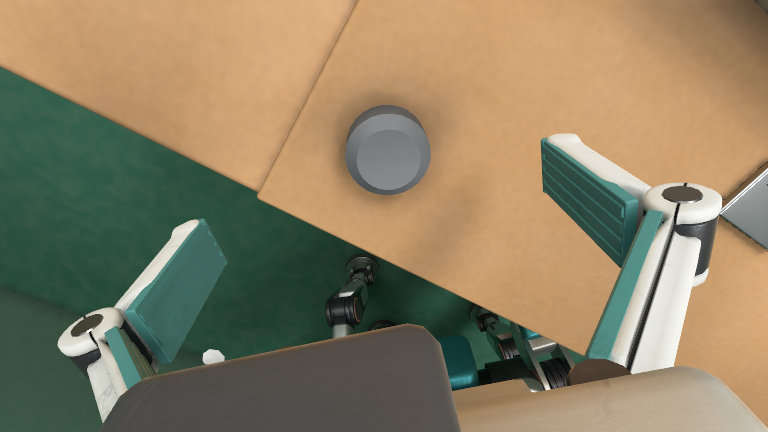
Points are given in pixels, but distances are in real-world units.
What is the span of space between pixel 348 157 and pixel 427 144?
40mm

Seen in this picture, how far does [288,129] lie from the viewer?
0.715 feet

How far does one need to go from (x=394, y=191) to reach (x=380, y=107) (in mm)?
44

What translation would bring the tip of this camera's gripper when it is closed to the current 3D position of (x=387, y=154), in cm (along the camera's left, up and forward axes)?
(-0.6, 2.5, 2.4)

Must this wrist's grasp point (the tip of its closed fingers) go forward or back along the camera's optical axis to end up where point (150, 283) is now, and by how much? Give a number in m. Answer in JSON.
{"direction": "back", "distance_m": 0.039}

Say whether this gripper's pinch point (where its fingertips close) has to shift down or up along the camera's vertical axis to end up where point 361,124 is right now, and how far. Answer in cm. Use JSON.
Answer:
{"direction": "up", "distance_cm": 3.9}

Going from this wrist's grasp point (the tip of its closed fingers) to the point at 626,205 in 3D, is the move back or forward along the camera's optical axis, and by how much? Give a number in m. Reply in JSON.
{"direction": "back", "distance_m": 0.062}

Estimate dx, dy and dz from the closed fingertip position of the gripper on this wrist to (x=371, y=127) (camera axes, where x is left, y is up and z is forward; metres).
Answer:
(0.002, 0.037, 0.020)

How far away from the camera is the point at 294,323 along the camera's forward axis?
1.245 meters

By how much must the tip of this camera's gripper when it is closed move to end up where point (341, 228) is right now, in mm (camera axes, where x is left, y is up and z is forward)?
(22, -13, 71)

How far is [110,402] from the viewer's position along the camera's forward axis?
99 mm

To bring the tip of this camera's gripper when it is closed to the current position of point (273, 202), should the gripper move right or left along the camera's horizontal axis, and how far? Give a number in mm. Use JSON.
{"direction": "left", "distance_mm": 61}

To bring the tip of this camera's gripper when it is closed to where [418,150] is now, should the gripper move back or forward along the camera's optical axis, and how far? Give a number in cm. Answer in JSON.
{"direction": "forward", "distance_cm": 2.4}

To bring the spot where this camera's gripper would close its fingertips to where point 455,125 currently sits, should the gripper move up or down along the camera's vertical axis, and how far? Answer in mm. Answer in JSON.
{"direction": "up", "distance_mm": 44}

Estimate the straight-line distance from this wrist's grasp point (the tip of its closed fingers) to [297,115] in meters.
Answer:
0.077

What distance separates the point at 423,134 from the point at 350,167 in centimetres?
4.0

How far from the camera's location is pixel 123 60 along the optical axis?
198mm

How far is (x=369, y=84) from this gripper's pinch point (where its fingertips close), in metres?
0.069

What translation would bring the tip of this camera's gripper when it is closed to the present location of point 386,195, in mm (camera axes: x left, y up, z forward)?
(-6, 7, 62)

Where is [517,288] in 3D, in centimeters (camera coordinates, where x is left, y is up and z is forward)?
(-9.2, -5.0, 27.3)
